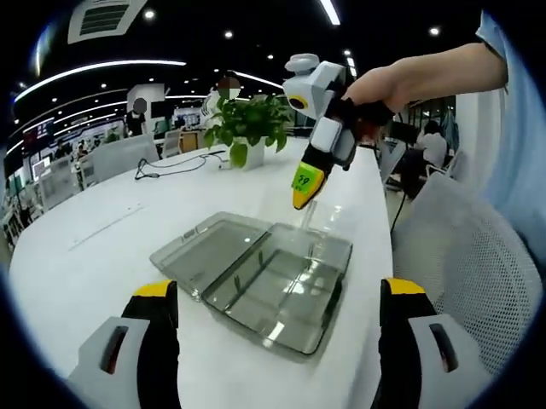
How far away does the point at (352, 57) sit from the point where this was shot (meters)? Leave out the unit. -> 2.988
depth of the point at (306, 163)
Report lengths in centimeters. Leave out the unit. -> 17.5
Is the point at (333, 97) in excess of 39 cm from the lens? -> No
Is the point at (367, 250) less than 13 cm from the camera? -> No
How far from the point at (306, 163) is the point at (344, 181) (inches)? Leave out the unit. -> 18.1
